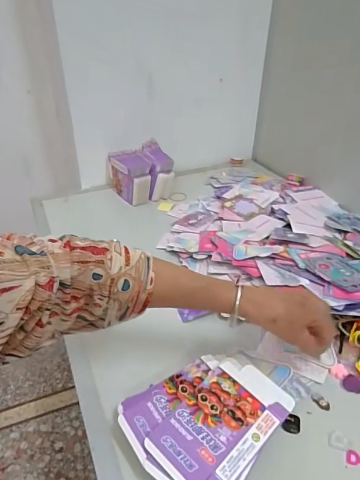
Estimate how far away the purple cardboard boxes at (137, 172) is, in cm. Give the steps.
Edge pixels: (146, 142), (146, 203)
True size ~ 15.0 cm
Size in pixels = 203 - 142 = 61 px
Focal length ~ 360 px
Depth = focal length * true size / size in pixels = 360 * 15.0 / 61 = 88.5 cm
